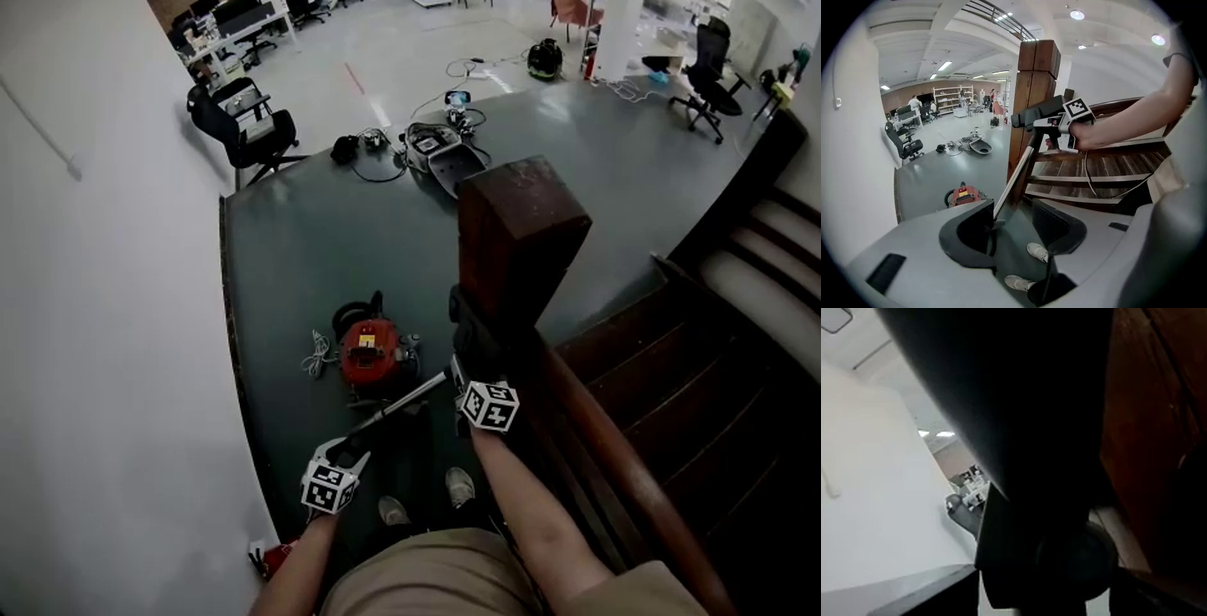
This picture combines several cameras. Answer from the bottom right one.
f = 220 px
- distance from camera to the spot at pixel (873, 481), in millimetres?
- 1726 millimetres
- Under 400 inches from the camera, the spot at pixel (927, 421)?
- Yes
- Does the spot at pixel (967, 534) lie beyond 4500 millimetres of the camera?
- No
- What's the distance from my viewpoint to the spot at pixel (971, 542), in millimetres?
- 2795 millimetres
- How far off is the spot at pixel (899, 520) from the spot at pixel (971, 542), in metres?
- 1.237 metres
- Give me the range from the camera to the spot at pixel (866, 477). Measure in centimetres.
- 167.3 centimetres
